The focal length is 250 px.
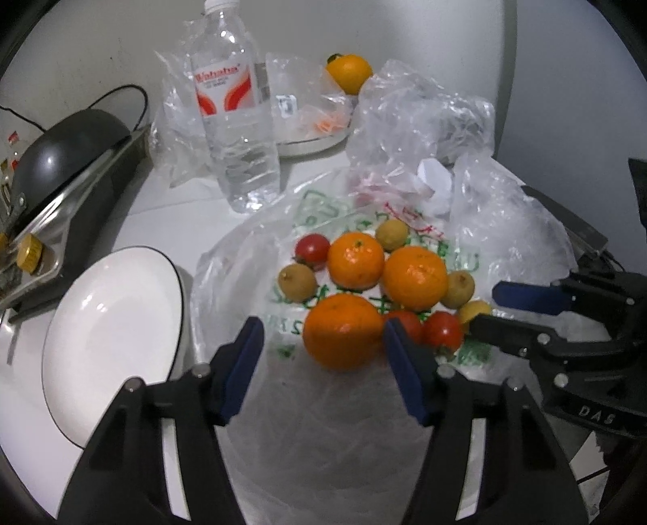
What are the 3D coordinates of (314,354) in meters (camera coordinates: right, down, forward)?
(-0.004, 0.048, 0.121)

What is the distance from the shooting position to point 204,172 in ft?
1.05

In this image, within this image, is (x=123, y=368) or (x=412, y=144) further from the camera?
(x=412, y=144)

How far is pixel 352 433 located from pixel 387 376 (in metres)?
0.04

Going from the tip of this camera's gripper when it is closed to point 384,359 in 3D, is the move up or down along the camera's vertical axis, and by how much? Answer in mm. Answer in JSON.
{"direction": "down", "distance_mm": 26}

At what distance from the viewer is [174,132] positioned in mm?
245

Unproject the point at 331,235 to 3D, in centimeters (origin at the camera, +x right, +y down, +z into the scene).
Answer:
(0.9, -2.2, 21.1)

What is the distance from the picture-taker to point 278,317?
0.539ft

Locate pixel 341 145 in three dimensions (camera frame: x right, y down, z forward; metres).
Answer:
(0.030, -0.178, 0.351)

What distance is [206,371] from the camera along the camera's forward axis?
0.07 m

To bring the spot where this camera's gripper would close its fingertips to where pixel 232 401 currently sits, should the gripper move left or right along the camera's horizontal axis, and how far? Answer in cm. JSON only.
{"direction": "left", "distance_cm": 3.0}

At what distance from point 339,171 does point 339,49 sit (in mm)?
439

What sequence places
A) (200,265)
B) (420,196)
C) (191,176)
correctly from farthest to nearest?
(191,176) → (420,196) → (200,265)

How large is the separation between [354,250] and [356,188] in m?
0.07

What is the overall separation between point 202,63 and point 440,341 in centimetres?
26.3

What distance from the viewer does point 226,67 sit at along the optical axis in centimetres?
13.8

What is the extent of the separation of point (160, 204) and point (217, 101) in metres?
0.19

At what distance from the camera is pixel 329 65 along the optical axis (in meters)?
0.37

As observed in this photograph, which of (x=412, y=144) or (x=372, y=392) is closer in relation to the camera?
(x=372, y=392)

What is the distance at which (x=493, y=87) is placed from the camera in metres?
0.50

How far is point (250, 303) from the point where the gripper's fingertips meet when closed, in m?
0.06

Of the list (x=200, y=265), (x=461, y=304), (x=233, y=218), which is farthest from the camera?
(x=233, y=218)

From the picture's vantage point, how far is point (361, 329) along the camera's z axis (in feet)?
0.39

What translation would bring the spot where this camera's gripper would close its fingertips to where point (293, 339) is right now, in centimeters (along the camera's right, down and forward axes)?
(-1.8, 1.6, 2.4)

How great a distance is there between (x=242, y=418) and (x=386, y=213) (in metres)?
0.19

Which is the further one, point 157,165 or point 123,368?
point 157,165

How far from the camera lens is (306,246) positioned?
178 mm
